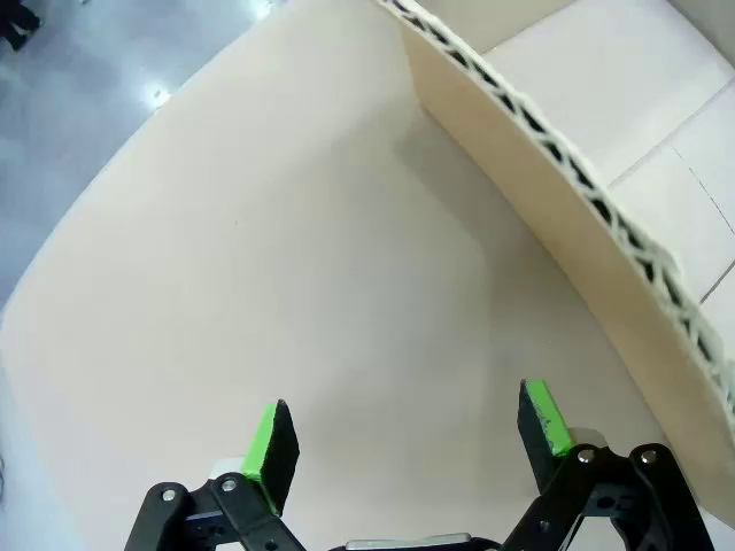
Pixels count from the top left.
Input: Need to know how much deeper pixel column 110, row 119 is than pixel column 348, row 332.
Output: Taking pixel column 348, row 332 as the reference, pixel column 110, row 119 is farther away by 50.7 inches.
